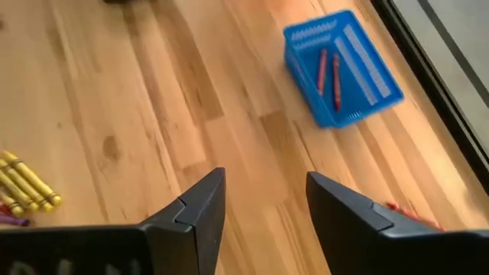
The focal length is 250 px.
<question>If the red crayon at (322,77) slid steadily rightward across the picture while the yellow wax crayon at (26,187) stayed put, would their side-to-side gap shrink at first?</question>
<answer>no</answer>
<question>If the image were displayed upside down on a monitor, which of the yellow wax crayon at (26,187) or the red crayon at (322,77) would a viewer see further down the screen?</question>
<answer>the red crayon</answer>
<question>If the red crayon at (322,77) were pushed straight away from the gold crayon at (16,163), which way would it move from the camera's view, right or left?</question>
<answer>right</answer>
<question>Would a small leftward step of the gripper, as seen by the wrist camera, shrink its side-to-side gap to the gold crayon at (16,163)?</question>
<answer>yes</answer>
